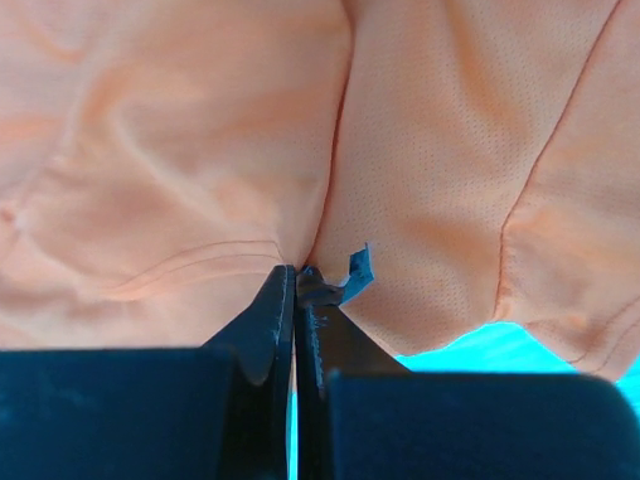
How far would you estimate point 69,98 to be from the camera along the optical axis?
6.50 inches

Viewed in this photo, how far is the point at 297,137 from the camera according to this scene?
0.15 meters

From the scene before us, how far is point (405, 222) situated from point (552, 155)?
4.6cm

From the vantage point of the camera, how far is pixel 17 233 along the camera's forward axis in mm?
199

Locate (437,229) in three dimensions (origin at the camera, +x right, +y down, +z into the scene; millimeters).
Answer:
(37, -3, 155)

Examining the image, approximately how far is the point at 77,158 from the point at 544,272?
166mm

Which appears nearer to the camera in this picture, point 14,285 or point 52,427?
point 52,427

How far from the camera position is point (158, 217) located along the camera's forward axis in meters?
0.18

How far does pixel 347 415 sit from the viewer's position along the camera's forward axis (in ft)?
0.11

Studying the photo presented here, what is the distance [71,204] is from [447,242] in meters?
0.14

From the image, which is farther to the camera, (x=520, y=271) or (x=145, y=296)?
(x=145, y=296)

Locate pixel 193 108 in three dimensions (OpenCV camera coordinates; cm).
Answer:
(-4.0, -4.1, 15.3)

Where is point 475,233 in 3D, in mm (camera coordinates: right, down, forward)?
(48, -2, 155)

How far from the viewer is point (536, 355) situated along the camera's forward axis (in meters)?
0.18

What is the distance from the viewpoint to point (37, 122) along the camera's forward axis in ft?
0.57

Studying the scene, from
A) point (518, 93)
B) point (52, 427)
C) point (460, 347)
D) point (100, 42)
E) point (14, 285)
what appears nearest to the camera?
point (52, 427)

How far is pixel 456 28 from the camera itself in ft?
0.42

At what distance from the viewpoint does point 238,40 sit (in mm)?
142

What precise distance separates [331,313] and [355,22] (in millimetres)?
82

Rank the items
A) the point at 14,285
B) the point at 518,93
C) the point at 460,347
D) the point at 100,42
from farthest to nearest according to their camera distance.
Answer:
the point at 14,285, the point at 460,347, the point at 100,42, the point at 518,93

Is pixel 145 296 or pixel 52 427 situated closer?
pixel 52 427

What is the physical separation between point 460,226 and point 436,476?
5.12 inches

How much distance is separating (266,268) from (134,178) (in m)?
0.06
